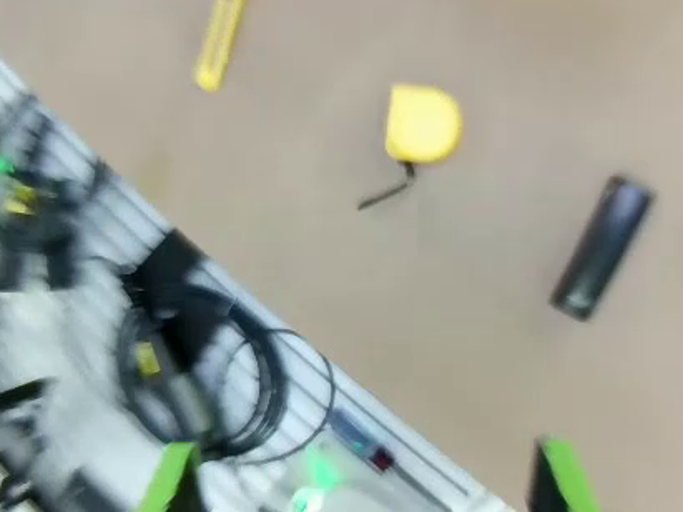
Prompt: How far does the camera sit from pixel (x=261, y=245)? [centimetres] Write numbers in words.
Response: Fifty-four centimetres

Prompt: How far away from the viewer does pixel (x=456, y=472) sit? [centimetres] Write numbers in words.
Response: Sixty-four centimetres

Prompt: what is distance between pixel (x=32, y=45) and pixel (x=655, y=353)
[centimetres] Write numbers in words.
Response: Seventy-two centimetres

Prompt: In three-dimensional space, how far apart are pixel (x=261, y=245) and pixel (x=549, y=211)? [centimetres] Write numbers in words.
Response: Twenty-five centimetres

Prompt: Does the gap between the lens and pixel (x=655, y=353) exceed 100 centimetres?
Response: No

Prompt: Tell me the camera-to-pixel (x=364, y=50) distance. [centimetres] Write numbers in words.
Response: Fifty-one centimetres

